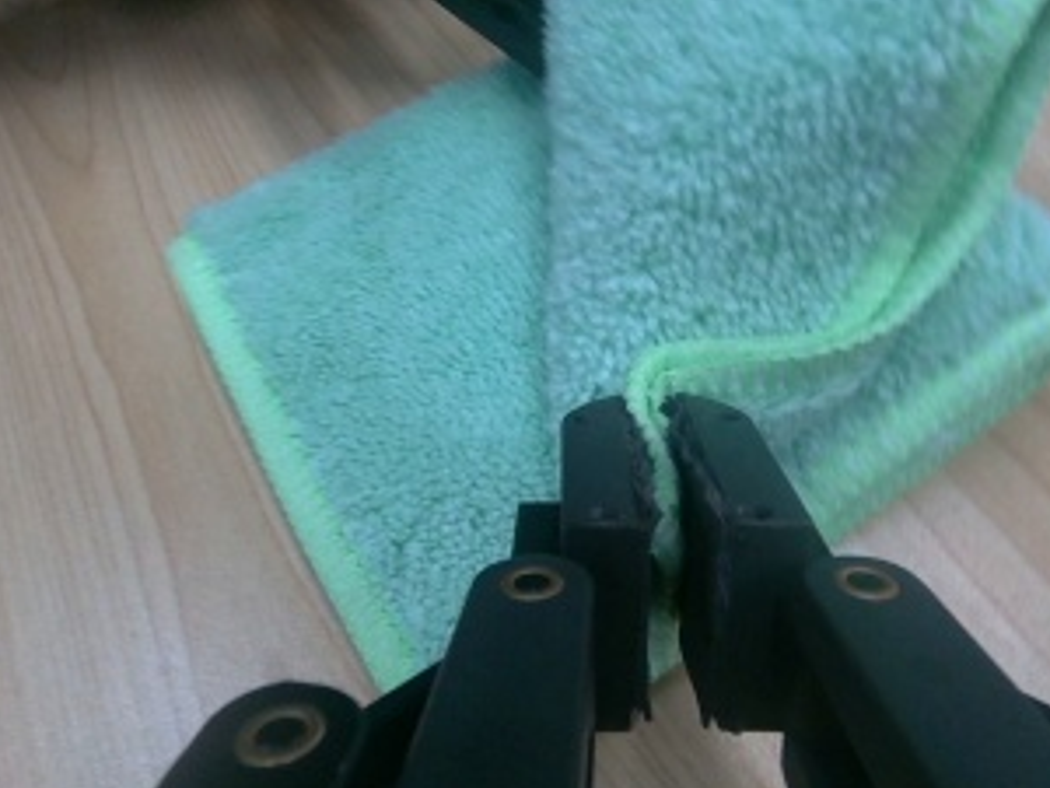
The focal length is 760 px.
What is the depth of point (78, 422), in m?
0.151
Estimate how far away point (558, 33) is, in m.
0.130
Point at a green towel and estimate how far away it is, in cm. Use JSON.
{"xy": [722, 222], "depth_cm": 10.9}
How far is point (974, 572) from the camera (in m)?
0.118
